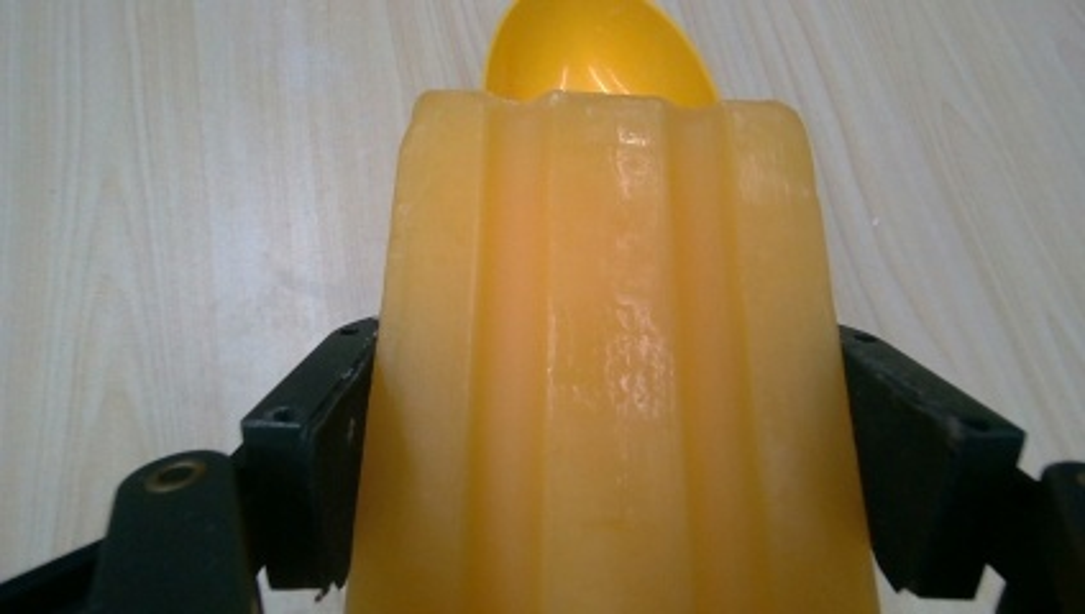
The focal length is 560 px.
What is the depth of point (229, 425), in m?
0.20
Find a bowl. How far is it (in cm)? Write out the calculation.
Location: (602, 57)
Edges: (493, 45), (698, 55)
Size in the image = √((698 − 493)² + (55 − 45)²) = 205 px
True size ≈ 6.9 cm
Distance = focal length × true size / size in the image = 560 × 6.9 / 205 = 18.8 cm
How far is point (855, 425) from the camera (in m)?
0.08
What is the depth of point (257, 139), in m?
0.23
